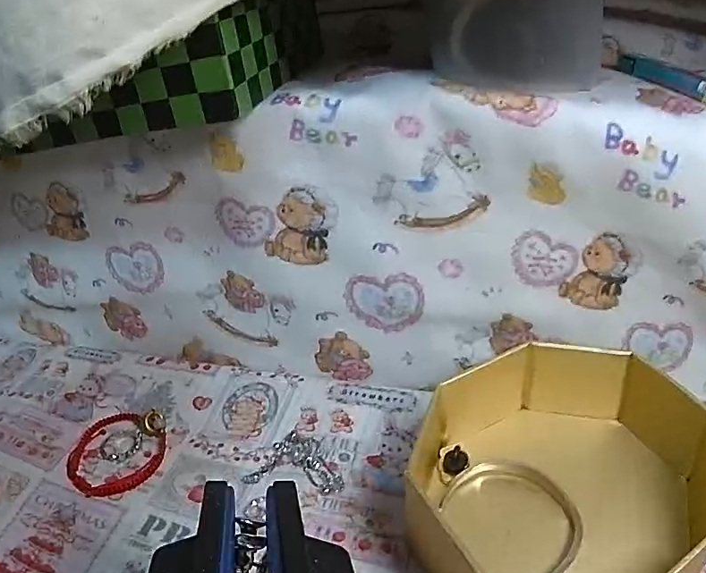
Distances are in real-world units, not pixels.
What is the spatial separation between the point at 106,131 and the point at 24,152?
0.172ft

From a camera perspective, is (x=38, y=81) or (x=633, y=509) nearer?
(x=38, y=81)

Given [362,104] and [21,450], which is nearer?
[362,104]

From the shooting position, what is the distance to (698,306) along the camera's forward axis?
0.674ft

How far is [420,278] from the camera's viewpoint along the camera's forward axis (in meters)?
0.238

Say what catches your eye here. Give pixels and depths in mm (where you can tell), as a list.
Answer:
- red cord bracelet (117, 455)
- small dark stud (451, 461): 218 mm
- loose silver chain (303, 464)

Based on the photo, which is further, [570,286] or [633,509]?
[570,286]

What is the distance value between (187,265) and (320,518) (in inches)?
5.47

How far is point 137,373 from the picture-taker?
0.942ft

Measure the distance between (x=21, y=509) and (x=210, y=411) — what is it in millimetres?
106

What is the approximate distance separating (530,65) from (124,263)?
217 mm

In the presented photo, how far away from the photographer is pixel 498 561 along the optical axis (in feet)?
0.584

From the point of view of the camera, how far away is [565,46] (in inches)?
7.58

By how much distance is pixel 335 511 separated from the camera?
0.207 meters

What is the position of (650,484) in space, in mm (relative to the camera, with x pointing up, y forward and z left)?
(-77, 197, -130)

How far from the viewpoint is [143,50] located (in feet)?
0.478

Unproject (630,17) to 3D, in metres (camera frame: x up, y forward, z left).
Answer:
(0.149, 0.248, -0.157)

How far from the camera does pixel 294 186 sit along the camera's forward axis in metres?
0.228
